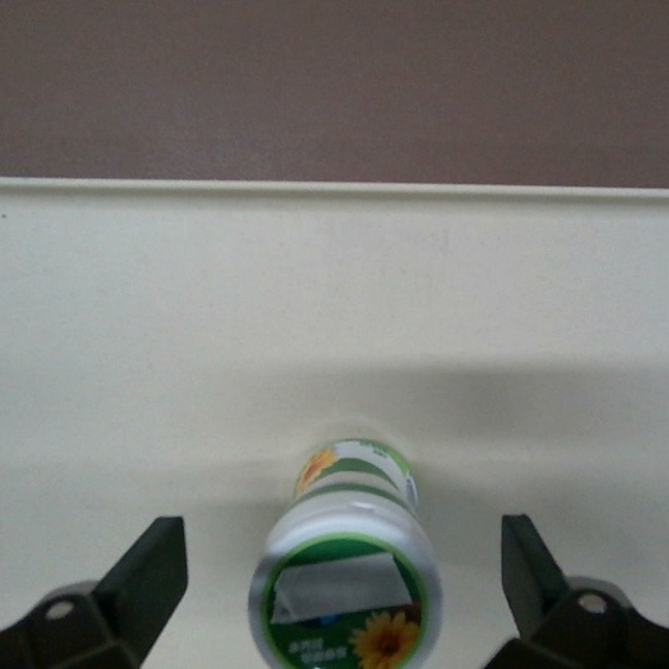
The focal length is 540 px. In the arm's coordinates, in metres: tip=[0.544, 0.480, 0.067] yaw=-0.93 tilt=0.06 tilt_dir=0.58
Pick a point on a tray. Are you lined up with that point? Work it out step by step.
Tray: at (579, 358)
Spot straight below the gripper: (346, 519)
Error right in the image: about 0.094 m
Error up in the image: about 0.036 m
Image right, in the arm's axes = (cos(yaw), sin(yaw)) = (cos(-0.93), sin(-0.93)) = (0.598, -0.802)
Image up, in the arm's axes = (-sin(yaw), cos(yaw)) = (0.802, 0.598)
Move = error right * image right + error up * image up = 0.094 * (0.598, -0.802) + 0.036 * (0.802, 0.598) = (0.085, -0.054) m
New position = tip + move = (0.544, 0.480) + (0.085, -0.054) = (0.629, 0.426) m
Length of the move = sqrt(0.085^2 + (-0.054)^2) = 0.101 m
Lined up (within 0.02 m)? 0.101 >= 0.02, so no
